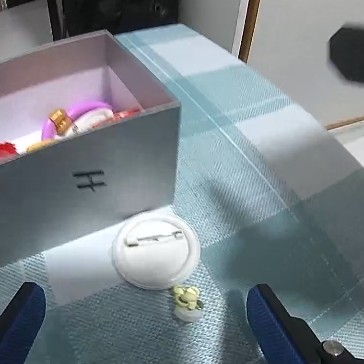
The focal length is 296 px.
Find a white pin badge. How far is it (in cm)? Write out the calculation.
Position in the image: (156, 252)
Edges: (111, 252), (200, 252)
Span in the image = 200 - 111 = 89 px
True span ≈ 4.2 cm
Depth = focal length * true span / span in the image = 296 * 4.2 / 89 = 14.0 cm
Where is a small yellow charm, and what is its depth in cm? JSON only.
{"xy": [187, 299], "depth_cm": 11.9}
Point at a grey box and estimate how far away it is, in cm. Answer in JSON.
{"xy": [31, 212], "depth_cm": 11.7}
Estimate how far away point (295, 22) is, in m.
0.352
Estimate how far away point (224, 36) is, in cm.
36.4
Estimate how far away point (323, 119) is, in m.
0.617
